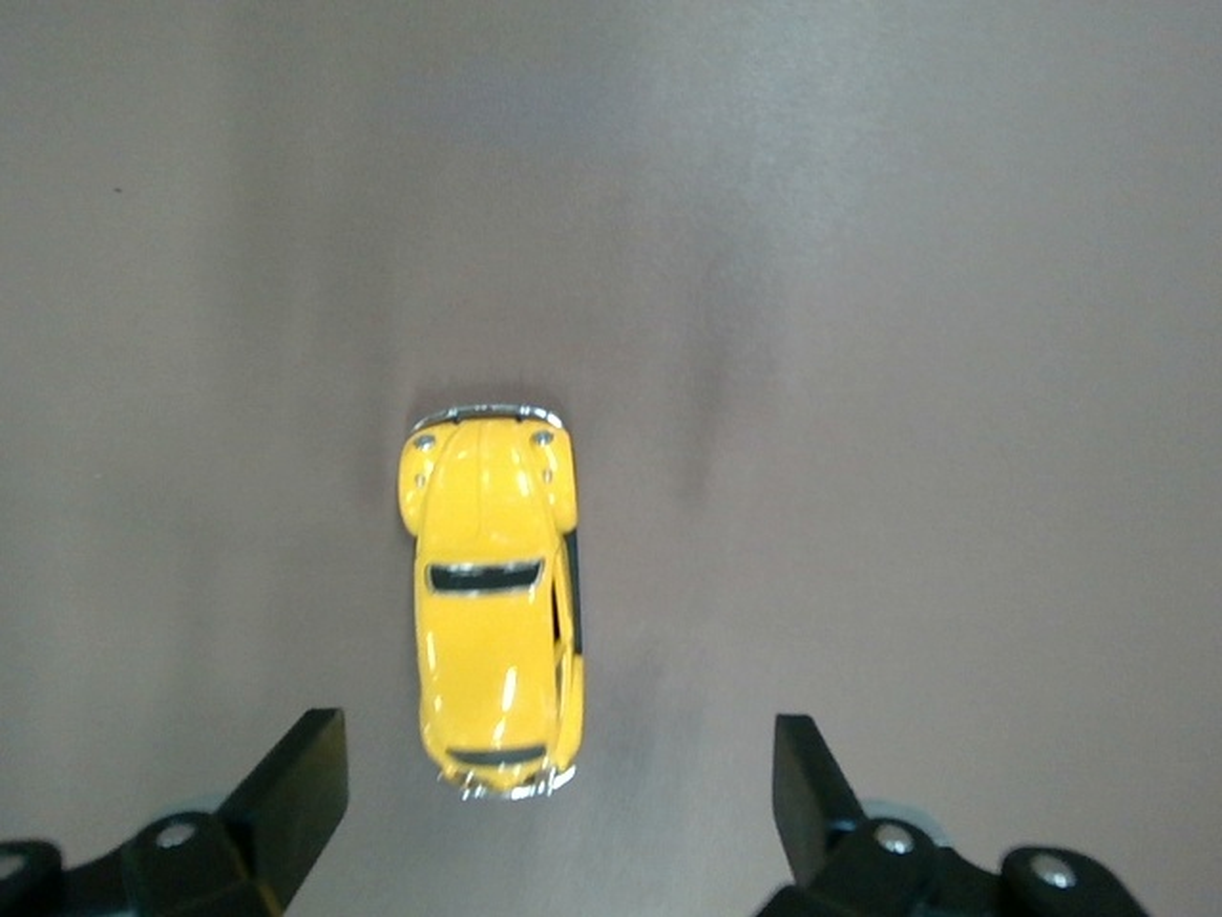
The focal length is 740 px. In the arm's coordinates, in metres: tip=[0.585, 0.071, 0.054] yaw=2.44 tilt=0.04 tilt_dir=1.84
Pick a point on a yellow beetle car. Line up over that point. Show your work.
Yellow beetle car: at (485, 469)
Going straight down, the gripper lands at: (569, 671)
Offset right in the picture ≈ -0.019 m
Offset up in the picture ≈ 0.055 m
Picture right, in the arm's axes = (cos(yaw), sin(yaw)) = (cos(2.44), sin(2.44)) = (-0.764, 0.645)
Picture up, in the arm's axes = (-sin(yaw), cos(yaw)) = (-0.645, -0.764)
Move = offset right × picture right + offset up × picture up = -0.019 × (-0.764, 0.645) + 0.055 × (-0.645, -0.764) = (-0.021, -0.054) m
Goal = tip + move = (0.585, 0.071) + (-0.021, -0.054) = (0.564, 0.017) m
Length of the move = √((-0.021)² + (-0.054)²) = 0.058 m
Lined up before moving (within 0.02 m)? 0.058 ≥ 0.02, so no
